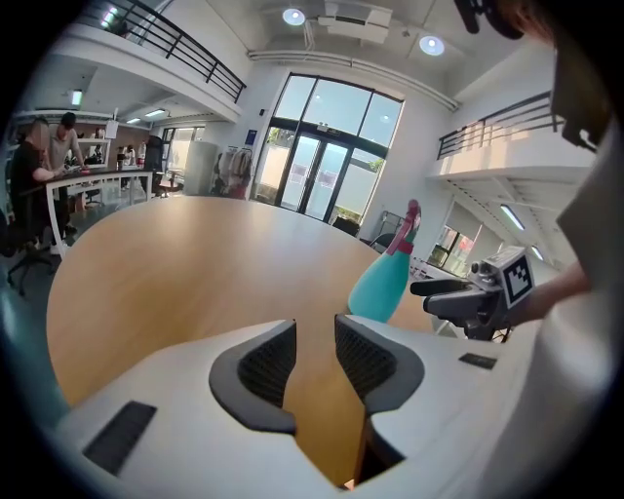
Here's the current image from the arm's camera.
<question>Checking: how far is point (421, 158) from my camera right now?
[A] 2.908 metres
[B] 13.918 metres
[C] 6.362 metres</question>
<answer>[A]</answer>
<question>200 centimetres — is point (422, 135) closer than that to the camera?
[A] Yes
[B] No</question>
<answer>[B]</answer>
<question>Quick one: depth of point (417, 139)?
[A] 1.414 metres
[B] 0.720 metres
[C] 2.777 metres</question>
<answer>[C]</answer>
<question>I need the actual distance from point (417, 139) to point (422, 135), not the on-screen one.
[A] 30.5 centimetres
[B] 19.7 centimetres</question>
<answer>[B]</answer>
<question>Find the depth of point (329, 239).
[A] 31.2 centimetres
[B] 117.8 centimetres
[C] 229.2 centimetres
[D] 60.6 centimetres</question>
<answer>[D]</answer>
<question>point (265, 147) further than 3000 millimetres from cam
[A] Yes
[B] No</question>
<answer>[A]</answer>
